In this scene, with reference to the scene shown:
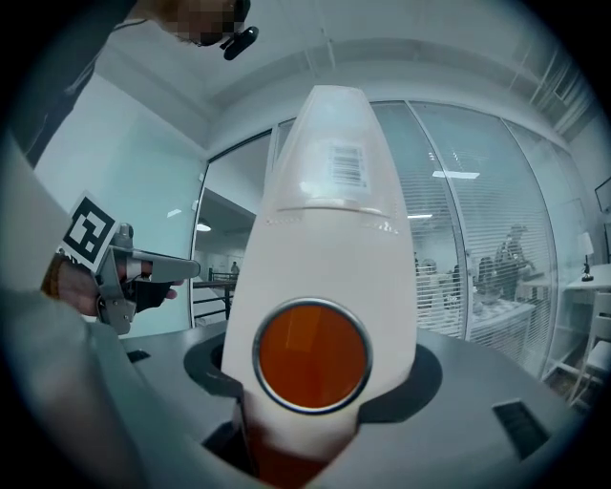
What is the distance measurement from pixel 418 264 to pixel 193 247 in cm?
173.2

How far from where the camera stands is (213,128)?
1424 millimetres

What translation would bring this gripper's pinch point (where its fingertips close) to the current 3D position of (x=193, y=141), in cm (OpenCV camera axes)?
(-121.1, -115.0, 99.3)

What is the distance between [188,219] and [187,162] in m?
0.585

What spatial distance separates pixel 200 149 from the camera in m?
1.203

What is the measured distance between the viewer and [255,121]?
1.127 meters

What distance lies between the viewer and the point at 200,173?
1.238m

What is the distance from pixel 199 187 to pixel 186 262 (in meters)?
1.550

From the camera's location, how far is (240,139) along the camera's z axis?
1.139 metres

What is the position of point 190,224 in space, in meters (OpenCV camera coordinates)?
(-1.125, -0.188, 1.157)

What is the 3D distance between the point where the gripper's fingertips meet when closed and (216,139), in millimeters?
2054

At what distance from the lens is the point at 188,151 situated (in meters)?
1.069

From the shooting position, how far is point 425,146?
2.040 ft

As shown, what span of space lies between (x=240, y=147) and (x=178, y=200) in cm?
76.8

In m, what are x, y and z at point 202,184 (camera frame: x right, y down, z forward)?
(-1.113, -0.635, 1.272)

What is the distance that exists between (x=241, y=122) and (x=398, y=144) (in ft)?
5.112

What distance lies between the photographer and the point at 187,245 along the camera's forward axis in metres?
1.121

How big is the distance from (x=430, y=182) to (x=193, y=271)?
100.0cm

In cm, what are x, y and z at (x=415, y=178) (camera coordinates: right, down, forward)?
(58.5, -35.8, 62.9)

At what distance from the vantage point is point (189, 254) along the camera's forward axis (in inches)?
44.62
